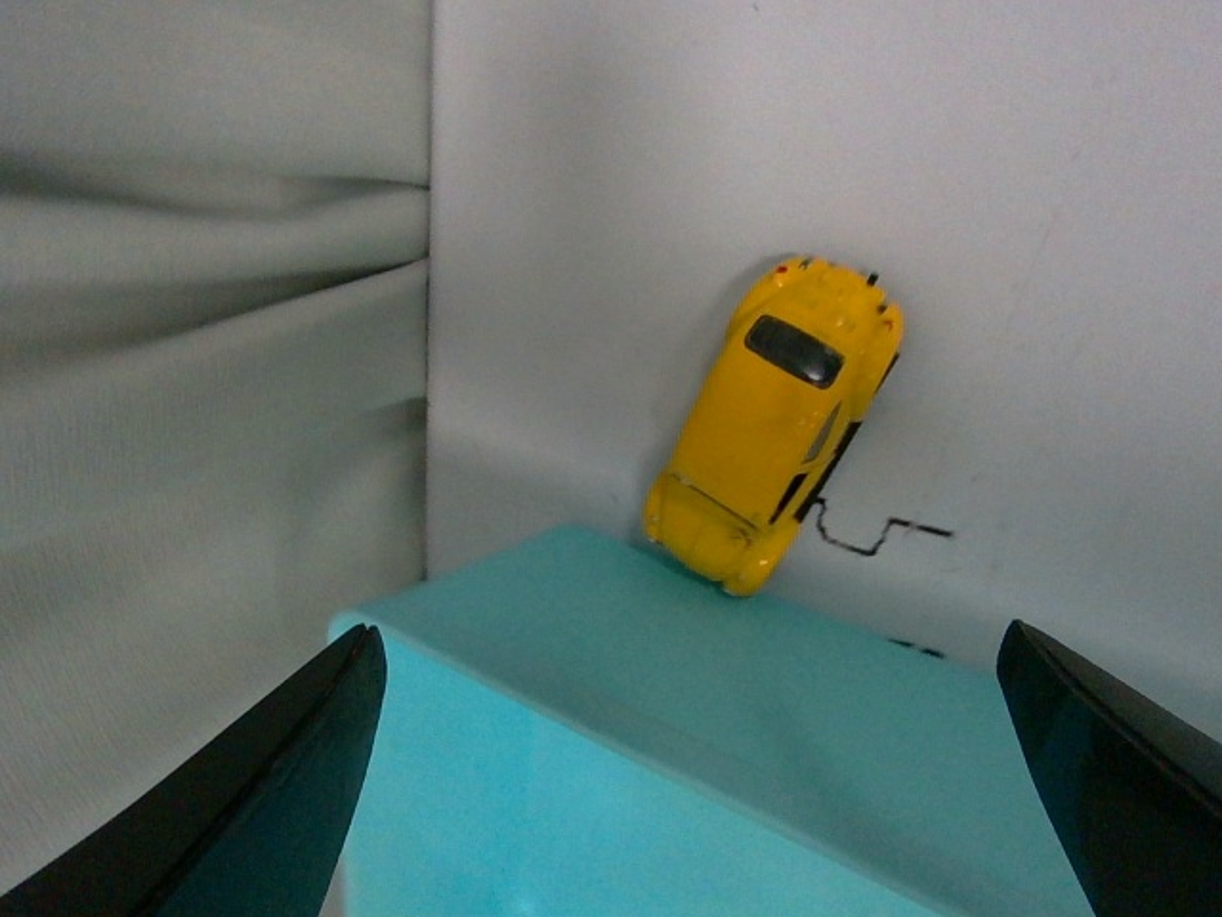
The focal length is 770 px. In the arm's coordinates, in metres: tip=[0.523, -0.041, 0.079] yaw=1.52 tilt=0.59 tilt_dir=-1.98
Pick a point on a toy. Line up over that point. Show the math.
Toy: at (776, 421)
Where the gripper would land: (911, 406)
Gap right in the image ≈ -0.028 m
Gap up in the image ≈ 0.000 m
Image right, in the arm's axes = (cos(yaw), sin(yaw)) = (cos(1.52), sin(1.52)) = (0.051, 0.999)
Image up, in the arm's axes = (-sin(yaw), cos(yaw)) = (-0.999, 0.051)
Move = gap right · image right + gap up · image up = -0.028 · (0.051, 0.999) + 0.000 · (-0.999, 0.051) = (-0.001, -0.028) m
New position = tip + move = (0.523, -0.041) + (-0.001, -0.028) = (0.522, -0.069) m
Length of the move = √((-0.001)² + (-0.028)²) = 0.028 m
Lined up already (within 0.02 m)? 0.028 ≥ 0.02, so no
